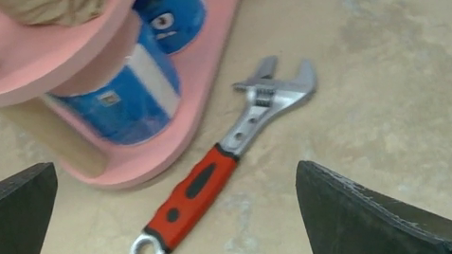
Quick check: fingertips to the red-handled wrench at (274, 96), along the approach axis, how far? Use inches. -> 7.8in.
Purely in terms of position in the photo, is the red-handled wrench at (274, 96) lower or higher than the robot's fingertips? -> Higher.
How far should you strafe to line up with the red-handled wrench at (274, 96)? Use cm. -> 9.9cm to the right.
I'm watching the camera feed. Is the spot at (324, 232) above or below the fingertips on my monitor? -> Below.
